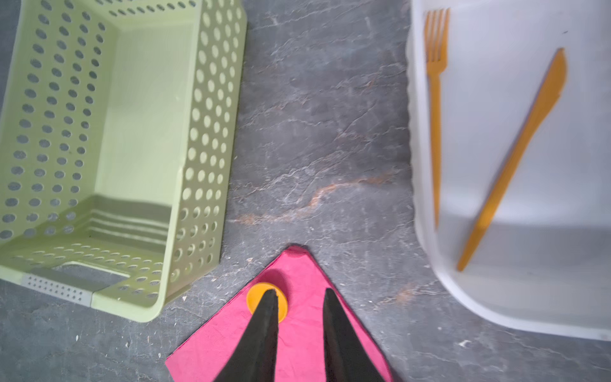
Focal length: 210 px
The lateral move that lines the hand up with the fork @ (438, 17) is 12.5 centimetres right.
The range from the camera to the fork @ (438, 17) is 18.9 centimetres.
In the wrist camera frame, the gripper points at the fork @ (438, 17) by going up.
